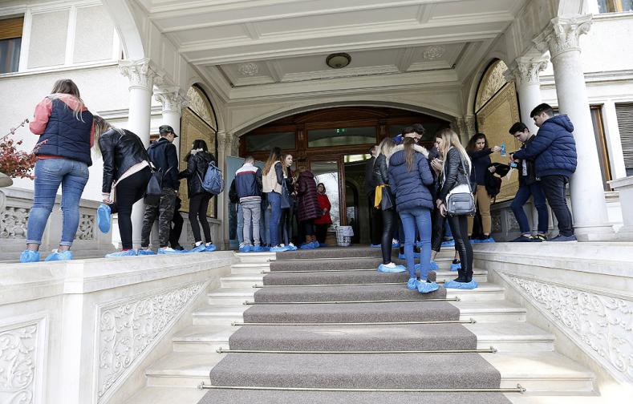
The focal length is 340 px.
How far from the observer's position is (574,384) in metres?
2.18

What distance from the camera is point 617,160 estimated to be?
6.32m

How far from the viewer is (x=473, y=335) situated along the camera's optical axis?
2619 millimetres

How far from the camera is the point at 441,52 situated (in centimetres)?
717

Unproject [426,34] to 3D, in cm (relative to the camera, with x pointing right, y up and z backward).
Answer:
(190, 289, -592)

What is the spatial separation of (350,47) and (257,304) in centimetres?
479

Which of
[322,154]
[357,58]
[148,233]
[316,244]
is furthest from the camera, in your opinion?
[322,154]

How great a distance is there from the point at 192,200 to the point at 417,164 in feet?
9.45

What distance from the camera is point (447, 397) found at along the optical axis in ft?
6.89

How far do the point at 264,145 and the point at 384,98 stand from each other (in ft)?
10.9

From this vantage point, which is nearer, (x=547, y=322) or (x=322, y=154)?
(x=547, y=322)

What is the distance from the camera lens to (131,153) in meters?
3.16

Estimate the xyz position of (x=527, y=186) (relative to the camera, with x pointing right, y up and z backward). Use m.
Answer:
(2.70, 0.20, -4.38)

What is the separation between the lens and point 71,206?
105 inches

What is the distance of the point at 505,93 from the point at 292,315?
573 cm

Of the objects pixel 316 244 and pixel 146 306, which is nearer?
pixel 146 306

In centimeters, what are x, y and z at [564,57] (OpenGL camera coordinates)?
(322, 188, -445)

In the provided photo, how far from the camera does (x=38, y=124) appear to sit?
8.23ft

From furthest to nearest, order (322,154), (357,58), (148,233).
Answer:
(322,154)
(357,58)
(148,233)

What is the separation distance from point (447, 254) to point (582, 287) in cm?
227

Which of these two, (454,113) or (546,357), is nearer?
(546,357)

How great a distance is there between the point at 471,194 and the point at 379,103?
5.57 meters

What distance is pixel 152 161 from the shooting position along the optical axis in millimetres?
4160
